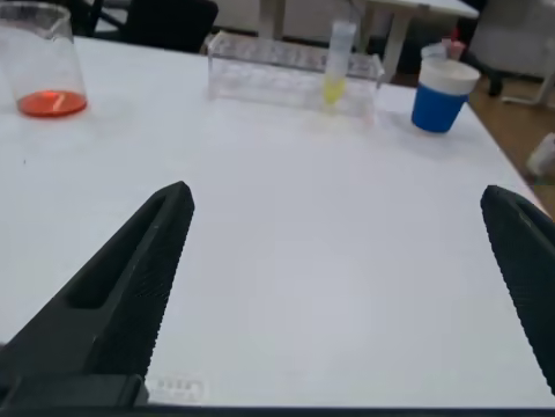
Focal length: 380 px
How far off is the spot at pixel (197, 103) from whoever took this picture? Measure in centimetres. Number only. 53.2
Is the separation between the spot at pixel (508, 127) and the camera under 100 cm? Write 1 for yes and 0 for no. 0
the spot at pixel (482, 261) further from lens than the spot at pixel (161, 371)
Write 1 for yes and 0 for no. 1
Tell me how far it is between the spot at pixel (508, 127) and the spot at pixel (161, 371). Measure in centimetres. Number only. 275.1
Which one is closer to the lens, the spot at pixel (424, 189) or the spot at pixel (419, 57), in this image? spot at pixel (424, 189)
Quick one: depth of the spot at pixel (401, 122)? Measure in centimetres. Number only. 54.7
